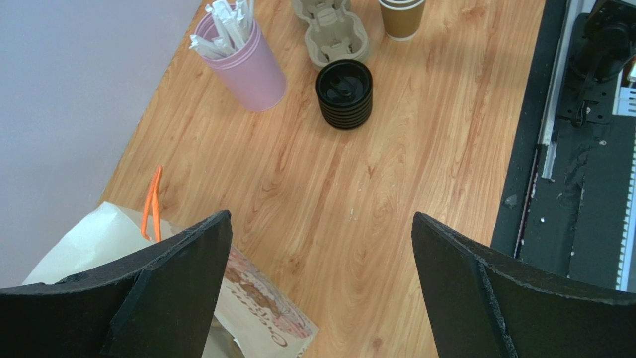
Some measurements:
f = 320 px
Prompt: would 2 cm of forward travel leave the gripper short of the bag located at <261, 328>
(Y/N)
Response: N.

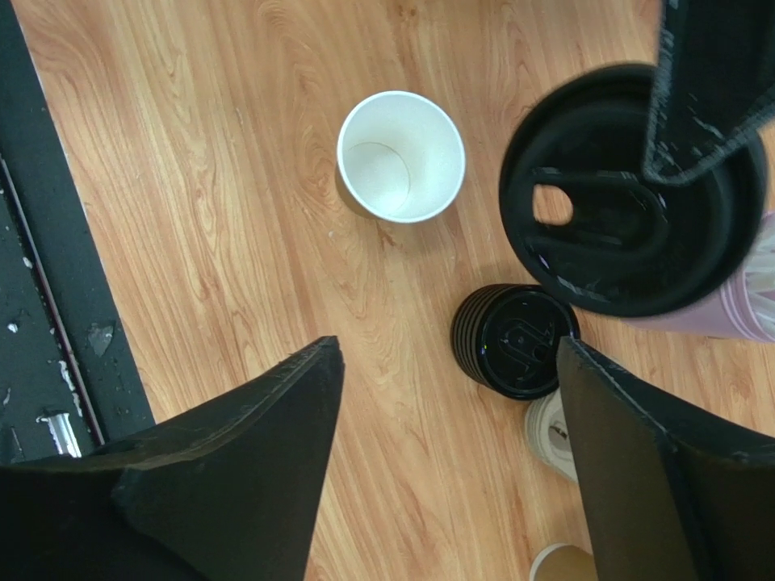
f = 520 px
Prompt: would 19 cm of forward travel leave the gripper short of the cup located at <400, 142>
(Y/N)
Response: Y.

